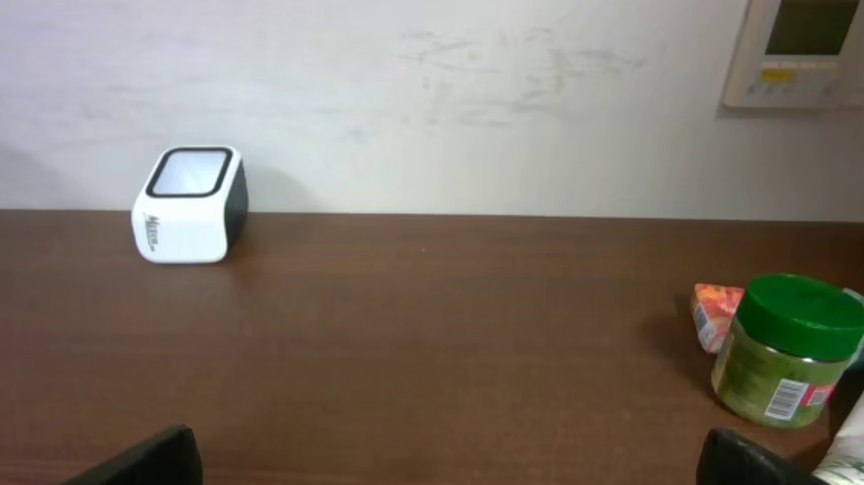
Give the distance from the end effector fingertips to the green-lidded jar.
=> About 28.1 centimetres.
